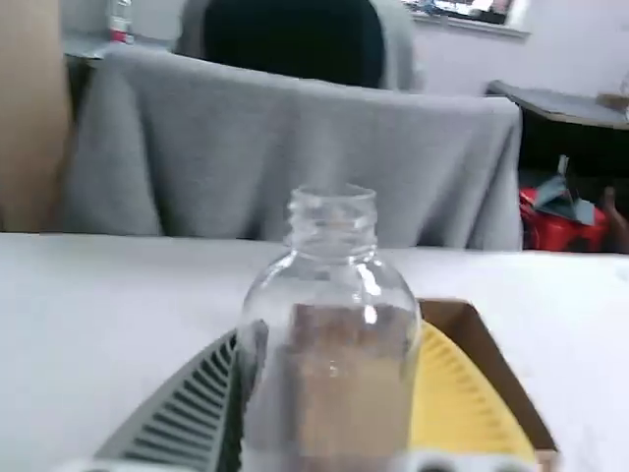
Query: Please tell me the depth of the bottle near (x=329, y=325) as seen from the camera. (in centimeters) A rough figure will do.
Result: 9
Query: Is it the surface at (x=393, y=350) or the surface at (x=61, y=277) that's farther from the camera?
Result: surface at (x=61, y=277)
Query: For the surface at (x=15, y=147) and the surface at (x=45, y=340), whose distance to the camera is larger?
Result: surface at (x=15, y=147)
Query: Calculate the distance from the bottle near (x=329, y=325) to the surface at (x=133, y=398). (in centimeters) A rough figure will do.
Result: 29
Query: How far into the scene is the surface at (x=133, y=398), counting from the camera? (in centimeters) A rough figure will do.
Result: 33
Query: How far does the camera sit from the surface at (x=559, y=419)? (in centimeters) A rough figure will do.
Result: 34
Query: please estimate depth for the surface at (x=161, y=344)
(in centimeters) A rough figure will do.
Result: 38
